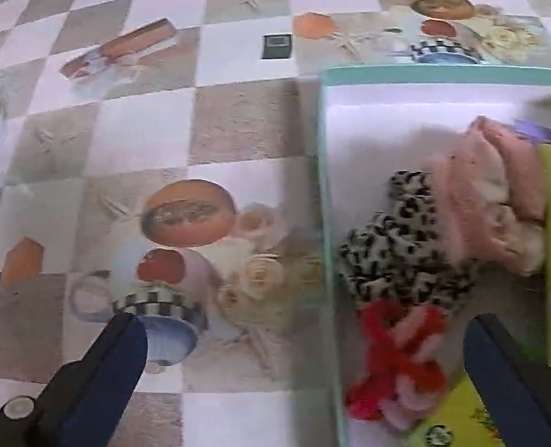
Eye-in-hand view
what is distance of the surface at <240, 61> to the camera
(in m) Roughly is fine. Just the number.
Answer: 0.28
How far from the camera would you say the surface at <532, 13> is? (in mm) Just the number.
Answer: 281
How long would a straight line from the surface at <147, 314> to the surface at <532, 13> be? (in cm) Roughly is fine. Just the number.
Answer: 36
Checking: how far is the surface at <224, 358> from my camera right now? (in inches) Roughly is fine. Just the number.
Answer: 8
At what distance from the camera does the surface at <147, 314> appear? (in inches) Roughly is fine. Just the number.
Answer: 8
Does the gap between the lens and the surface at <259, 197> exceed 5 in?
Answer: Yep
